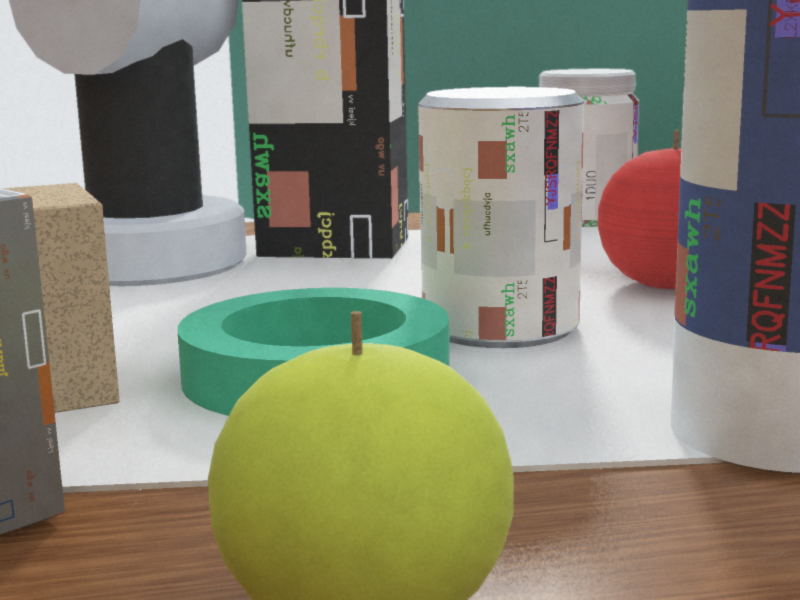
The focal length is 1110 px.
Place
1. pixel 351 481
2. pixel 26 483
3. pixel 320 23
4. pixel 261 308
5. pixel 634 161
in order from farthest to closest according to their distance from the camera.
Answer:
pixel 320 23, pixel 634 161, pixel 261 308, pixel 26 483, pixel 351 481

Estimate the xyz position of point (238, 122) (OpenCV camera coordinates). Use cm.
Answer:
(-89.0, -97.8, 609.0)

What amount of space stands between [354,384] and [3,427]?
125 millimetres

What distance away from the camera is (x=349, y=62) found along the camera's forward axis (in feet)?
2.140

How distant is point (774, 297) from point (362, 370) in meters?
0.154

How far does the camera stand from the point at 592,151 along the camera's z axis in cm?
74.6

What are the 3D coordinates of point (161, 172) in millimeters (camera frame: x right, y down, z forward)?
(-137, -73, 634)

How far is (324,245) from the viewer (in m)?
0.683

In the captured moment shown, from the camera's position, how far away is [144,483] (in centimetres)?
35.7

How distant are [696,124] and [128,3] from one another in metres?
0.344

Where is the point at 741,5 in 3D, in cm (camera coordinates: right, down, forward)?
(10.2, -8.8, 33.0)

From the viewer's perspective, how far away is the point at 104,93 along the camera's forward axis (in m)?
0.619

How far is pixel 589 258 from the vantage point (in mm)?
668

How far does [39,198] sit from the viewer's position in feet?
1.394

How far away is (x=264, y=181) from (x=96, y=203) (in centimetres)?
27.1

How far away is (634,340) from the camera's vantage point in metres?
0.500

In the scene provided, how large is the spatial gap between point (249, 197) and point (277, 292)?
5.733m

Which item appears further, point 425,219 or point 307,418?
point 425,219

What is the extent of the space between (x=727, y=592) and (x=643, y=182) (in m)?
0.308

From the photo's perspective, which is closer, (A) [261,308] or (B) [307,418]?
(B) [307,418]

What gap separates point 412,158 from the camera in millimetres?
5256

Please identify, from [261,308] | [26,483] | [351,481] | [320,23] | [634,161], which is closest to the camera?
[351,481]

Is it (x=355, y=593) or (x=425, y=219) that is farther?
(x=425, y=219)
